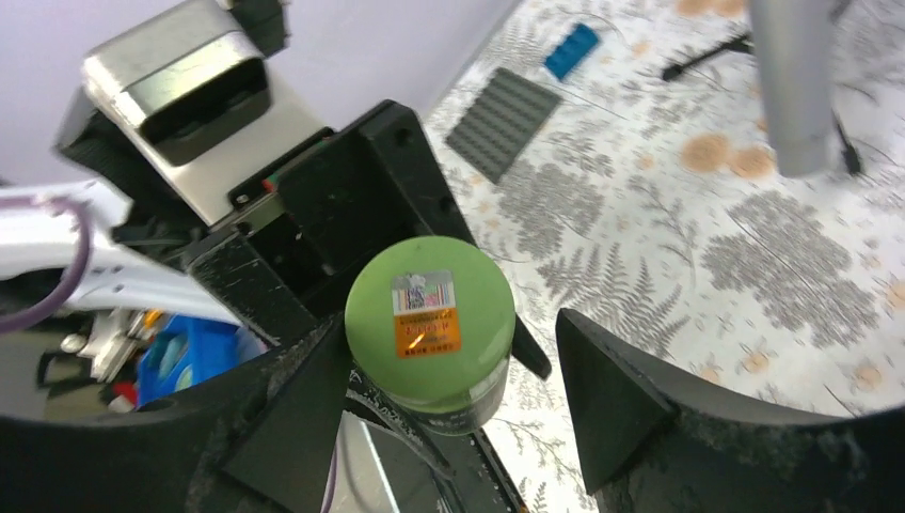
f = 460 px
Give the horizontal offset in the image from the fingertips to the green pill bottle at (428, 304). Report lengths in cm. 0.7 cm to the left.
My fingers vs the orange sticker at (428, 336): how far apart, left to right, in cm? Roughly 0.7 cm to the left.
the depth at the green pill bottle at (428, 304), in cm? Looks like 13.0 cm.
